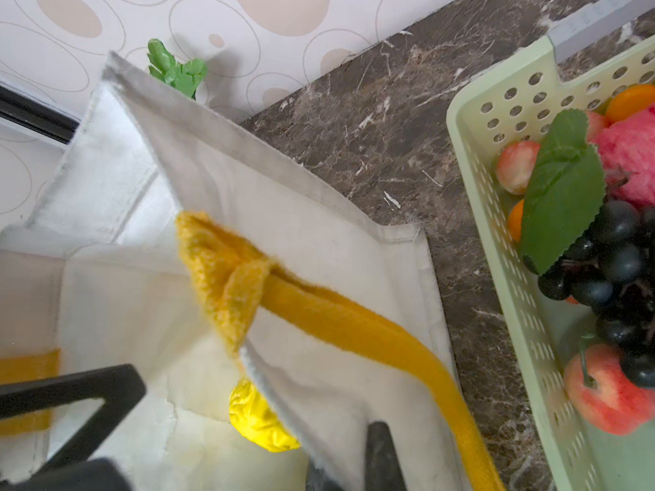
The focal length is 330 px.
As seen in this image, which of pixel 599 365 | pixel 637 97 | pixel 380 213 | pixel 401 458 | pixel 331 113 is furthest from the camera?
pixel 331 113

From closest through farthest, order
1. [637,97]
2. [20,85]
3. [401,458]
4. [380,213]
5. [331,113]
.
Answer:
[401,458], [637,97], [380,213], [331,113], [20,85]

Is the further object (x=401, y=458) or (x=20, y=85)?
(x=20, y=85)

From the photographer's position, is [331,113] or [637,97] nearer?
[637,97]

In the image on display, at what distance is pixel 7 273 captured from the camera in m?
0.18

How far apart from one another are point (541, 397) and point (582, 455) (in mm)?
65

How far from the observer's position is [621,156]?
0.15 meters

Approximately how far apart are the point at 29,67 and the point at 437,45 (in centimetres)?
54.1

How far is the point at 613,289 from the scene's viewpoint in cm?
15.2

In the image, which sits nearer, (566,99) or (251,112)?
(566,99)

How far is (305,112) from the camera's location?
0.44 metres

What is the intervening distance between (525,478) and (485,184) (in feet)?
0.58

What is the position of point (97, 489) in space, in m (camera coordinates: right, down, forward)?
(-0.056, 0.056, 0.088)

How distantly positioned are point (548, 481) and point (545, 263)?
0.445 feet

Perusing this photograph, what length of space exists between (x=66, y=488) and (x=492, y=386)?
0.23 m

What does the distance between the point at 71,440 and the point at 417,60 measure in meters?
0.38

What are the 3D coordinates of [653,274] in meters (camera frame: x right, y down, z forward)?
(0.146, 0.012, 0.134)

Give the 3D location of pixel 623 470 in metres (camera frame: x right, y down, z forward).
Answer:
(0.165, 0.118, 0.166)

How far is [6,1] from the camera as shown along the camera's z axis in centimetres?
41.8

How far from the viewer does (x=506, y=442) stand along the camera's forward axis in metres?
0.21

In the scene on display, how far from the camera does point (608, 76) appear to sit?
0.18m

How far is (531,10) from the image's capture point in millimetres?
274

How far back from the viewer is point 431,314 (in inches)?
10.12
